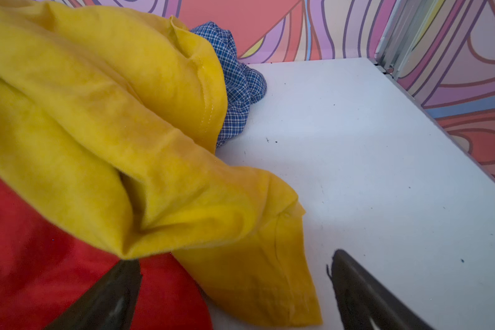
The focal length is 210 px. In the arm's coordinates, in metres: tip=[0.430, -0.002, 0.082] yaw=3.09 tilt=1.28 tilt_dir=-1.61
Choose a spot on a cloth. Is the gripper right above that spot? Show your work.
Cloth: pixel (245, 81)
Where the gripper would land: (234, 296)
Offset right in the picture ≈ 0.017 m
Offset up in the picture ≈ 0.190 m
Picture right, in the arm's axes = (cos(yaw), sin(yaw)) = (cos(3.09), sin(3.09)) = (-0.999, 0.052)
Picture up, in the arm's axes = (-sin(yaw), cos(yaw)) = (-0.052, -0.999)
Move = offset right × picture right + offset up × picture up = 0.017 × (-0.999, 0.052) + 0.190 × (-0.052, -0.999) = (-0.027, -0.189) m
New position = tip + move = (0.430, -0.002) + (-0.027, -0.189) = (0.403, -0.191) m
Distance to move = √((-0.027)² + (-0.189)²) = 0.191 m
Lined up (within 0.02 m)? 0.191 ≥ 0.02, so no
